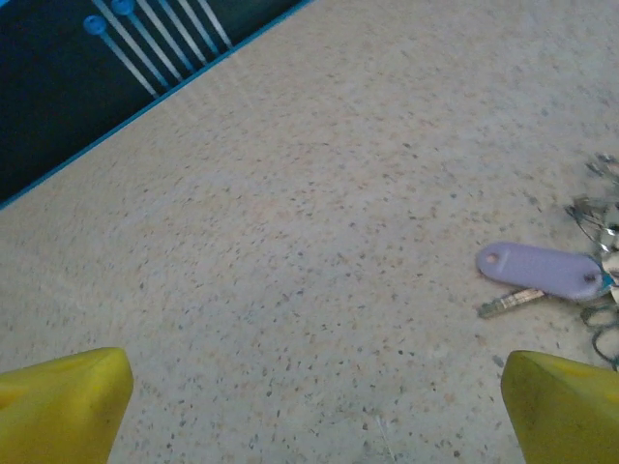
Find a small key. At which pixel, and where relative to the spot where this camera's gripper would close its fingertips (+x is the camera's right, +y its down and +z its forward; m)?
(510,301), offset (0.090, -0.003, 0.077)

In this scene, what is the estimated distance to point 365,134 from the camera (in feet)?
0.874

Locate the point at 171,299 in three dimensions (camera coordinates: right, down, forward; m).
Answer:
(-0.094, 0.046, 0.255)

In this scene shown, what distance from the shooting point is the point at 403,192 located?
226 millimetres

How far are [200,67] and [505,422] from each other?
1.543 ft

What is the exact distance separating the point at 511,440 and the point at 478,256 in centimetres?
8.1

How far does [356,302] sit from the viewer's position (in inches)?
7.87

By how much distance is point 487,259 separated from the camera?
0.599 feet

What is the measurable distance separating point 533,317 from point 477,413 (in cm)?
4.8

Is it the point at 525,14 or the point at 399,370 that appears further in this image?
the point at 525,14

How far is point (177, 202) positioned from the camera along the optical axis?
312mm

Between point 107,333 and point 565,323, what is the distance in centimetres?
27.3

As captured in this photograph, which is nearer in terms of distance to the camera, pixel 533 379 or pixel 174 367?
pixel 533 379

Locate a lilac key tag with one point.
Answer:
(542, 270)

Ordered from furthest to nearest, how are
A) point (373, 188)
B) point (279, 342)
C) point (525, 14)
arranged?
point (525, 14), point (373, 188), point (279, 342)

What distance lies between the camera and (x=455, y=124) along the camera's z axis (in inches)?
9.40

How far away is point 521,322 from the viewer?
16.3 centimetres

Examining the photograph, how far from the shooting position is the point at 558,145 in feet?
0.663

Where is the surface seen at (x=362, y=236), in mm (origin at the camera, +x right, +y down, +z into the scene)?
(31, 3, 221)
